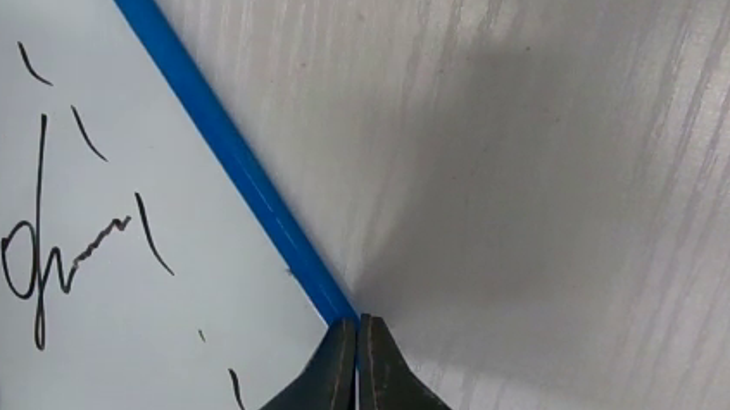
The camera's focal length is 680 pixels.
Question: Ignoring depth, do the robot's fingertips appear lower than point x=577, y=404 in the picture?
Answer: no

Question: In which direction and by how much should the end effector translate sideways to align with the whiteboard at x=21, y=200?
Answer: left: 8.3 cm

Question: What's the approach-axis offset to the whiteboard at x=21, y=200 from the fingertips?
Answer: 3.4 cm

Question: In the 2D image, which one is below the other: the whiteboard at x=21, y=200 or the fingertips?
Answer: the fingertips

